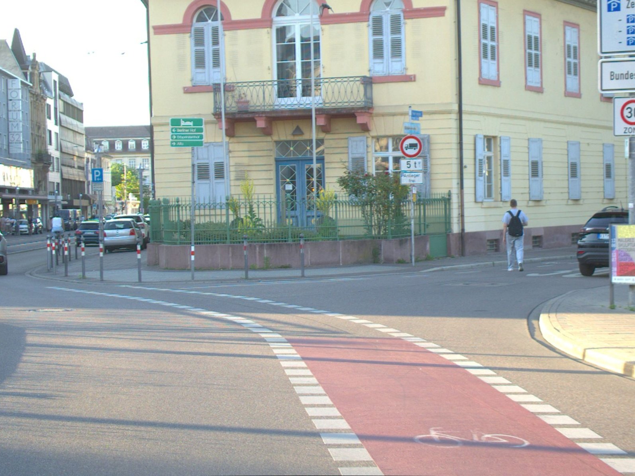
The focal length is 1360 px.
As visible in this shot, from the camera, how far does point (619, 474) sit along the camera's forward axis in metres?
8.69

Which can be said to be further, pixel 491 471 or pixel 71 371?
pixel 71 371

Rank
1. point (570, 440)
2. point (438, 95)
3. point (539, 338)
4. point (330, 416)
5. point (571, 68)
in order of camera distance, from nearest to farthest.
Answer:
point (570, 440) → point (330, 416) → point (539, 338) → point (438, 95) → point (571, 68)

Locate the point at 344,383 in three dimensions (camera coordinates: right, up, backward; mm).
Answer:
(263, -1417, -13324)

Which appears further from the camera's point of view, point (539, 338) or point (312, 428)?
point (539, 338)

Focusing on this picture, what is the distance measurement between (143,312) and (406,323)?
4983 millimetres

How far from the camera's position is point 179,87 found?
42.3 m

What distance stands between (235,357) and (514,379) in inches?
137

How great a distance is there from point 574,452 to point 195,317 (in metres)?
12.8

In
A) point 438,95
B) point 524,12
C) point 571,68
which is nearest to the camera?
point 438,95

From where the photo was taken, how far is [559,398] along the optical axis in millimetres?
12463

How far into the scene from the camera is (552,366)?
1515cm

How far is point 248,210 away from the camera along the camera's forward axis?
39.1 meters

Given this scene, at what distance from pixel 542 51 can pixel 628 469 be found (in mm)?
37201

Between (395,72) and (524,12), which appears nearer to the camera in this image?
(395,72)

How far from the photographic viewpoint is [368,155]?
40.7 meters

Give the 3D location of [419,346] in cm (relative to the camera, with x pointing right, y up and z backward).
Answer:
(128, -135, -1702)

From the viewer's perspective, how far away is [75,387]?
12.7 meters

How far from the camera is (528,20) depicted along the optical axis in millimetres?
43846

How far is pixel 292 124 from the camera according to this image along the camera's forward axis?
4131 centimetres

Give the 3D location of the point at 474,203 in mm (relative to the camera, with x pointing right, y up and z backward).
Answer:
(4646, 1019, -40249)

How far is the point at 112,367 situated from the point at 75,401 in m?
2.69

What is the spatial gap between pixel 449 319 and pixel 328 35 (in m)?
27.0
